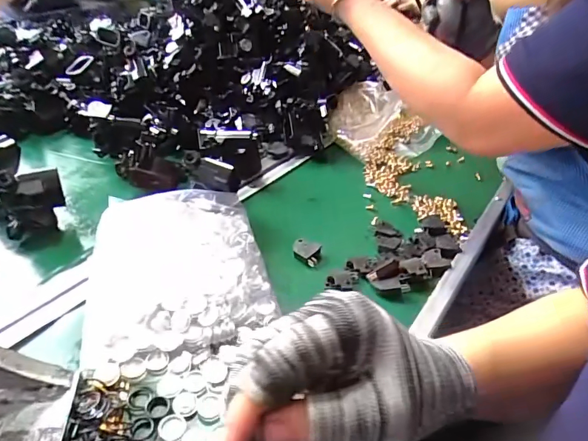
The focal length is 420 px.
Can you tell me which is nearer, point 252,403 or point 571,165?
point 252,403

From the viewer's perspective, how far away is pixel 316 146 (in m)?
0.614

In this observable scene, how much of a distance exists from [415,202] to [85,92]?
493mm

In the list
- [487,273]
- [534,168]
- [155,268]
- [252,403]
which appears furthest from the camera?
[487,273]

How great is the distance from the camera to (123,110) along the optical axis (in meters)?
0.642

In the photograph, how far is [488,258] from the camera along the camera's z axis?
0.529m

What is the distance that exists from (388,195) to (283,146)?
161 millimetres

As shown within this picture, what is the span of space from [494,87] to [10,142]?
0.509m

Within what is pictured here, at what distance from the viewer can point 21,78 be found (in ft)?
2.104

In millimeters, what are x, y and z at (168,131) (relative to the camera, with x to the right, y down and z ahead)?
(-175, -124, 590)

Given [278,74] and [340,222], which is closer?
[340,222]

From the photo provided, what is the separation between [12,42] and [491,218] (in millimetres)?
866

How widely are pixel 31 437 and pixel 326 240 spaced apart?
0.312m

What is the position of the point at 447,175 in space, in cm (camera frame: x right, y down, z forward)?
(22.3, -6.6, 61.4)

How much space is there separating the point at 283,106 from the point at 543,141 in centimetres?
37.6

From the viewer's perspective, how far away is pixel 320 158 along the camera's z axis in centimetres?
61.8

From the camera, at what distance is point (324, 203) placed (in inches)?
21.11

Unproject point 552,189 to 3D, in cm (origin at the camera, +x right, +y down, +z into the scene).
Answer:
(28.6, -3.4, 46.8)

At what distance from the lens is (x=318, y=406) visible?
0.177 meters

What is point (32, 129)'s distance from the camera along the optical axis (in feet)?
2.020

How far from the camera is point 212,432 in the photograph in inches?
11.76

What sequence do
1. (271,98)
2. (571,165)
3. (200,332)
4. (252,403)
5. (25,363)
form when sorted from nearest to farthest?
(252,403) < (25,363) < (200,332) < (571,165) < (271,98)

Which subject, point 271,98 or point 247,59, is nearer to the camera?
point 271,98
